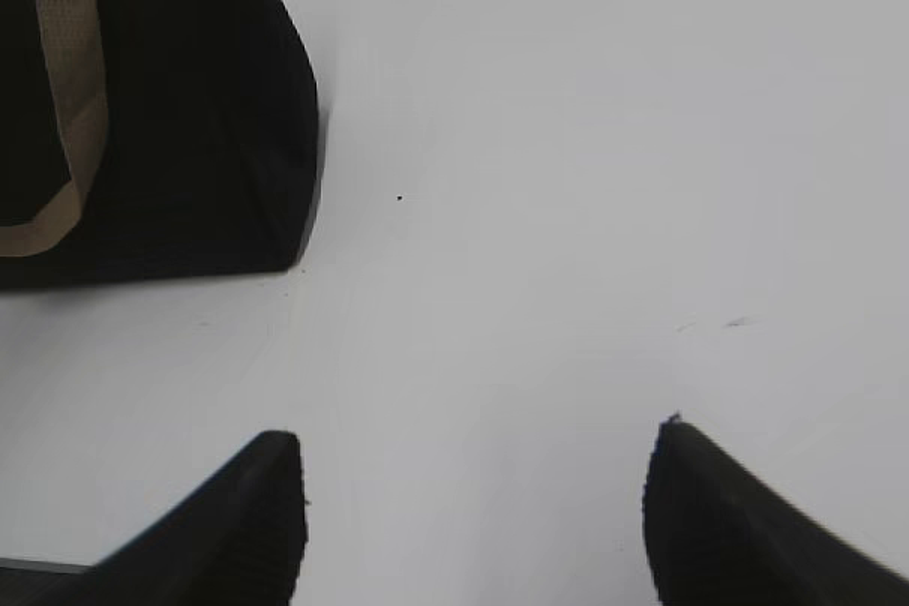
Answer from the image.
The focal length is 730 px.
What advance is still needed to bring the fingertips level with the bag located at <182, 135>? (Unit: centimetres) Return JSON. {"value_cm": 29.1}
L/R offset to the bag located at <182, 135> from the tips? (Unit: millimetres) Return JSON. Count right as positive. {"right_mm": -145}
